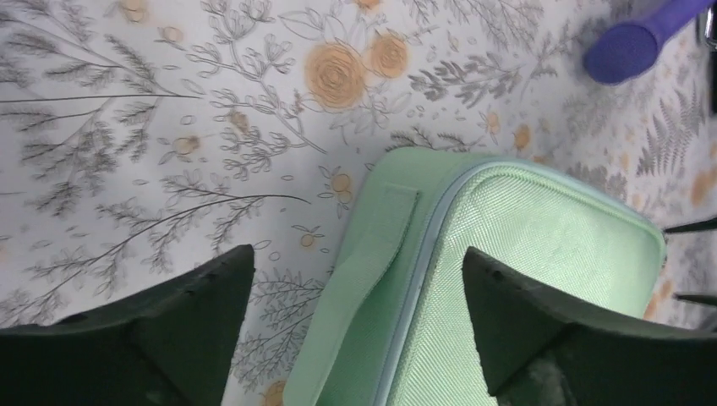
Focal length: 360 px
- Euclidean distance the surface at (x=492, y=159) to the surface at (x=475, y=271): 0.065 m.
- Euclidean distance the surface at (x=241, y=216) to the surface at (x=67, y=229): 0.082 m.
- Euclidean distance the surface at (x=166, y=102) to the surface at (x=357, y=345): 0.157 m.
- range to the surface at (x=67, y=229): 0.173 m.
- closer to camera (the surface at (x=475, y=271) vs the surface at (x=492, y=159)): The surface at (x=475, y=271).
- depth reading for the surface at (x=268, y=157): 0.212 m.
